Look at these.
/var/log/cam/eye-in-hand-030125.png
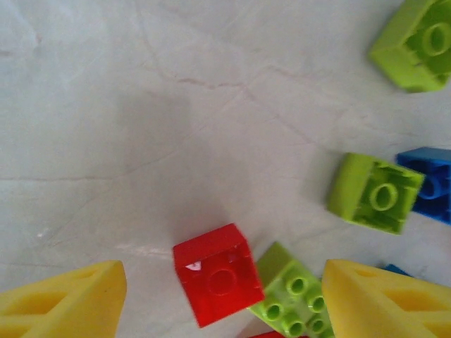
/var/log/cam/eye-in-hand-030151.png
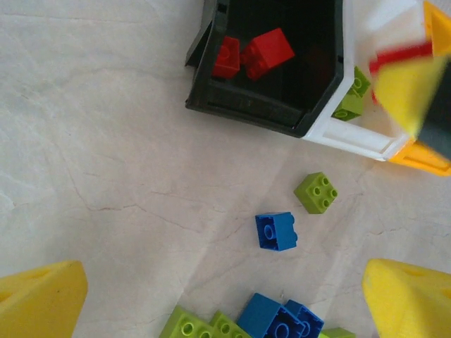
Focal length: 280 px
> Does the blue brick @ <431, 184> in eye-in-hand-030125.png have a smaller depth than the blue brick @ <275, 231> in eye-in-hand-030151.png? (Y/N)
Y
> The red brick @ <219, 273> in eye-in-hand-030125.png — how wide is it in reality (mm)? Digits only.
31
